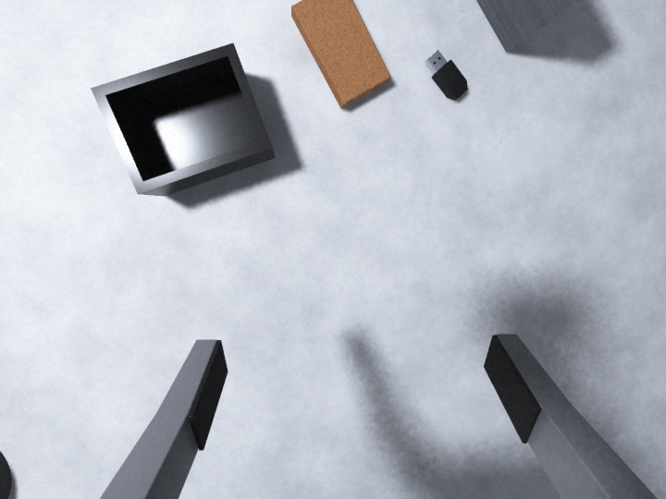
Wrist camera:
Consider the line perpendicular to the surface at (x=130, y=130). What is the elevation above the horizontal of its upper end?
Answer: 0°
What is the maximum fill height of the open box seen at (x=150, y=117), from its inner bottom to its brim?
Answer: 0.041 m
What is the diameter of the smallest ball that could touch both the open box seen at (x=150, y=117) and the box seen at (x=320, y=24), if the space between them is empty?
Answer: 0.052 m
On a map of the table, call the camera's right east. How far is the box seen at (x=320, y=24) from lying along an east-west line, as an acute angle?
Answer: 60°
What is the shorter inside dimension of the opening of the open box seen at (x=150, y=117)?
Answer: 0.054 m
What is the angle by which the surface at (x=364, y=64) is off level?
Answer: 0°
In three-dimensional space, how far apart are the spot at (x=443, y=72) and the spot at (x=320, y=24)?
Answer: 0.100 m
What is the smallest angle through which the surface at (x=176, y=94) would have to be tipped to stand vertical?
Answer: 1°
